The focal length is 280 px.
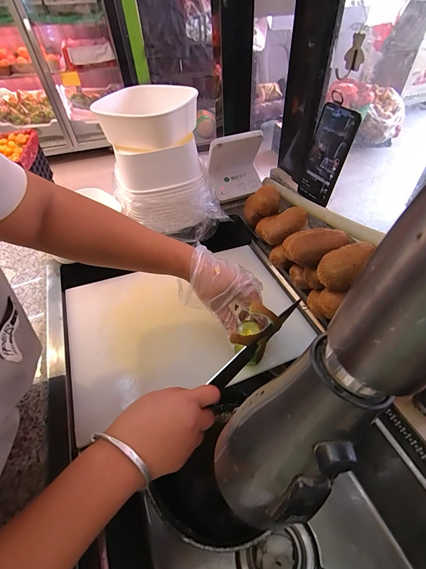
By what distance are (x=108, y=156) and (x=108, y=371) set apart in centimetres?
246.3

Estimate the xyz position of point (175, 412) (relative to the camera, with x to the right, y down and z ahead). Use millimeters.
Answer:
(-36, 124, 282)

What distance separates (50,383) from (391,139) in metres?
2.787

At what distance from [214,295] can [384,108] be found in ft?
8.725

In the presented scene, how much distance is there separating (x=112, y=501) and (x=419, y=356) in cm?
26.5

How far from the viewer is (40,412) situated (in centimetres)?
36.5

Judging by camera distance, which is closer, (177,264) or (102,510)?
(102,510)

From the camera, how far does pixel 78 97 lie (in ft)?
7.492

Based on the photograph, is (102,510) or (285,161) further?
(285,161)

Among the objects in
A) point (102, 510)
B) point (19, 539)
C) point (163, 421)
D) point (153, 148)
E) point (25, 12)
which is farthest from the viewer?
point (25, 12)

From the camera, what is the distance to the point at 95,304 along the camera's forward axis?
490mm

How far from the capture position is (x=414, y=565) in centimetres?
38.6

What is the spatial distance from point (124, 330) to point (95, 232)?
17.4 cm

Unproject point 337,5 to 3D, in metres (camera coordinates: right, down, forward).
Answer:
(0.186, -0.416, 0.395)

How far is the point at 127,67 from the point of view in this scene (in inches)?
80.08

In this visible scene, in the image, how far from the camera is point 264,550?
1.500ft

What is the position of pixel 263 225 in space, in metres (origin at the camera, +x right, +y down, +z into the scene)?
(0.092, -0.107, 0.493)

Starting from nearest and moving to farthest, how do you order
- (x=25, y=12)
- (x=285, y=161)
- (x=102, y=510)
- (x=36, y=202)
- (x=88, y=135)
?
(x=102, y=510), (x=36, y=202), (x=285, y=161), (x=25, y=12), (x=88, y=135)

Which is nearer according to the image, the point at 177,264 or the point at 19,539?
the point at 19,539

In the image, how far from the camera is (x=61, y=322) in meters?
0.448

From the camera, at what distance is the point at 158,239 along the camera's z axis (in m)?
0.371

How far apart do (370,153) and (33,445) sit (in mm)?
2829

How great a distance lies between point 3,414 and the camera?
0.237 meters
